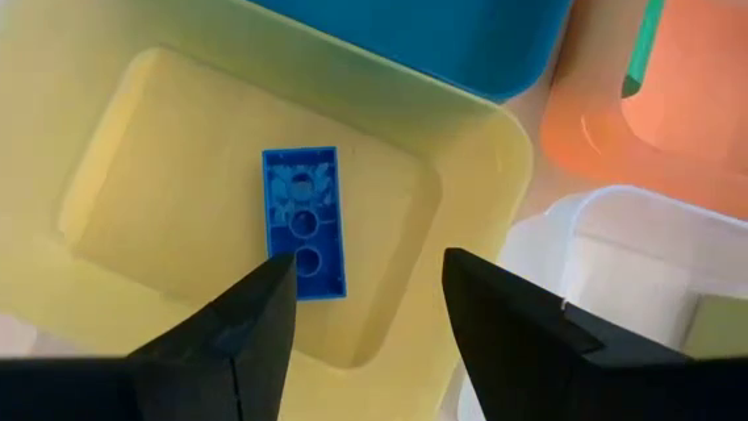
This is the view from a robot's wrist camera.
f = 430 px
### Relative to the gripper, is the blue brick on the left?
Yes

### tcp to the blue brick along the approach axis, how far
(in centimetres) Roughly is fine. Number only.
7

